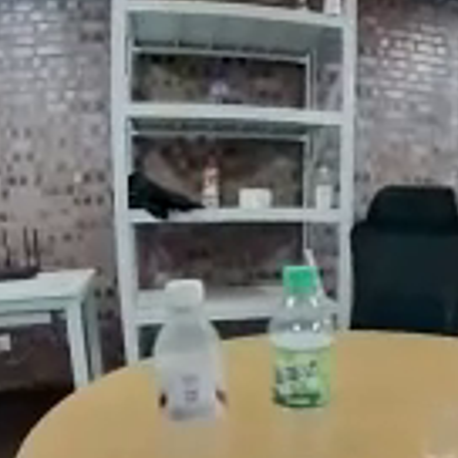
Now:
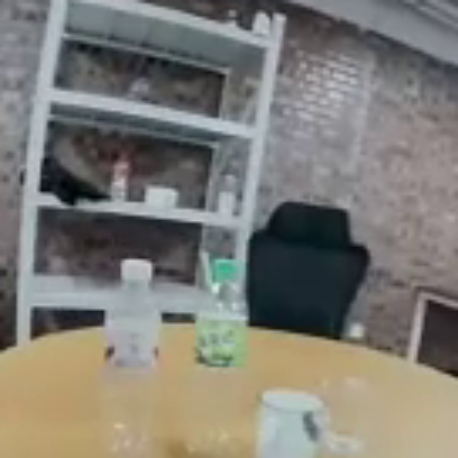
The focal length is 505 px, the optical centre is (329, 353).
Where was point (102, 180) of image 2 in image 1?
[193, 189]
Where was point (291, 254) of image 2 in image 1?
[397, 242]
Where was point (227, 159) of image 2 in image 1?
[319, 151]
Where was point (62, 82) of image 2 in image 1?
[139, 96]
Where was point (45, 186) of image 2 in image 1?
[135, 203]
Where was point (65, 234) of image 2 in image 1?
[165, 247]
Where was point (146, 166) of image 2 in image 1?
[237, 169]
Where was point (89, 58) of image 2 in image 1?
[164, 69]
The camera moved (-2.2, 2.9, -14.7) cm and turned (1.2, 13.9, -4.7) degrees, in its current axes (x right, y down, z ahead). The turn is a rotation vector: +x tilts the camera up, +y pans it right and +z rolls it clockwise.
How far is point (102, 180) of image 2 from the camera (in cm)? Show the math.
In image 1: (193, 189)
Lens distortion: too large to triangulate
Depth by eye ≈ 243.4 cm
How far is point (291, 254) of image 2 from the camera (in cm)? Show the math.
In image 1: (397, 242)
Lens distortion: small
Corrected for the turn = (397, 242) rotated by (-1.2, -13.9, 4.7) degrees = (282, 254)
Disparity in x = 282 - 291 = -9 px, too small to triangulate
Depth by eye ≈ 198.9 cm
